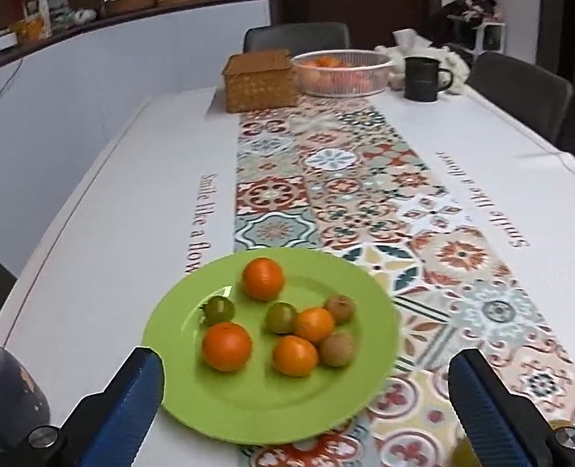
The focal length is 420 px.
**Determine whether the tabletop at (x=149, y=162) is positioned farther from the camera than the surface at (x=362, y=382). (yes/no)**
Yes

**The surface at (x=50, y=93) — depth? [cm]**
134.2 centimetres or so.

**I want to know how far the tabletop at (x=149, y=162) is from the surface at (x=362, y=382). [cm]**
57.9 centimetres or so.

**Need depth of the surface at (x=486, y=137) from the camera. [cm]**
About 70.5 centimetres.

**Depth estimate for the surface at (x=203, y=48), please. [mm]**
The depth is 1772 millimetres.

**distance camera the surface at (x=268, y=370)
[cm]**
32.4 centimetres from the camera.

